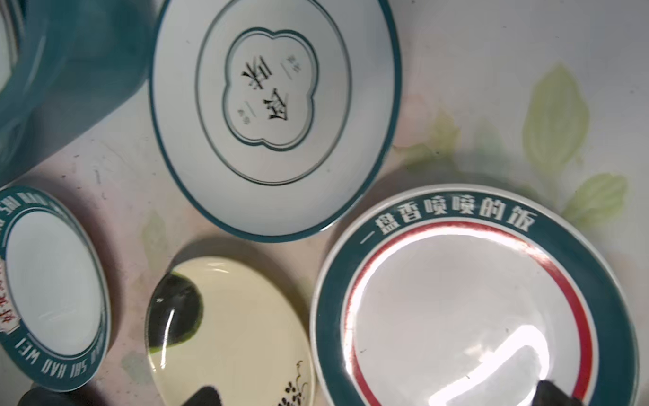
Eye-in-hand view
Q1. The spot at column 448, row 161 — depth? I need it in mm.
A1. About 185 mm

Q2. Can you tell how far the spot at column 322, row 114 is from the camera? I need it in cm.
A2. About 21.7 cm

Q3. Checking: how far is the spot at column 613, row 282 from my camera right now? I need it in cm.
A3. About 14.5 cm

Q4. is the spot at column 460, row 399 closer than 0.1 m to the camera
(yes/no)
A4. No

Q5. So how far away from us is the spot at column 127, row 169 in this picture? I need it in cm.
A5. About 29.7 cm

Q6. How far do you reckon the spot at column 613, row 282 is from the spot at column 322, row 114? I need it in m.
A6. About 0.190 m

